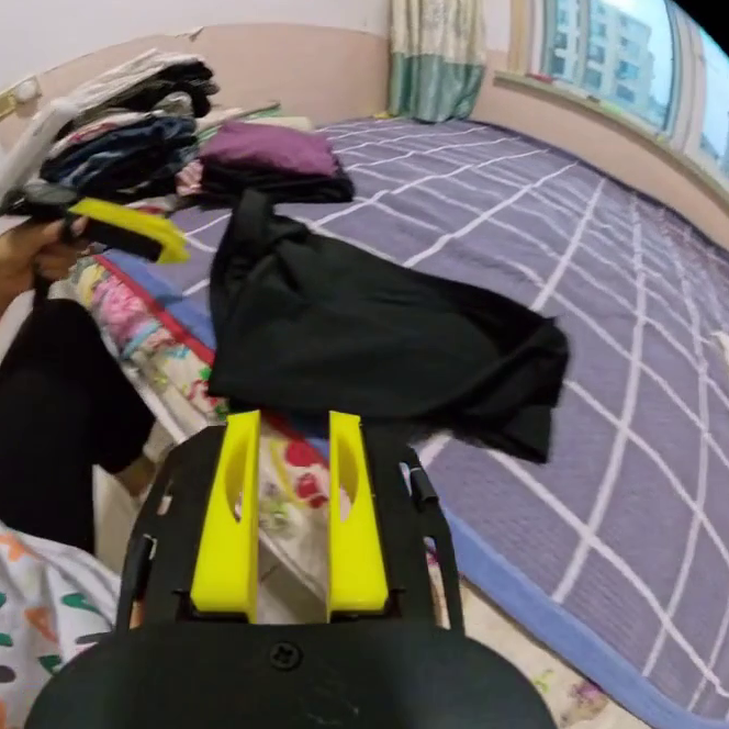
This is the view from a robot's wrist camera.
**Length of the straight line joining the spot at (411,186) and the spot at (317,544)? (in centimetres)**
Around 70.8 cm, point to point.

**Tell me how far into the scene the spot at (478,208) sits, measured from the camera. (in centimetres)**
About 61.1 cm from the camera.

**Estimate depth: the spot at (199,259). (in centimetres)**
Roughly 41.9 cm from the viewpoint.

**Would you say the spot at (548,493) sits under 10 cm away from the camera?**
No

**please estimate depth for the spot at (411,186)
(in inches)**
About 25.5 in from the camera.

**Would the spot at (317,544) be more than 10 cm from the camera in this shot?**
Yes

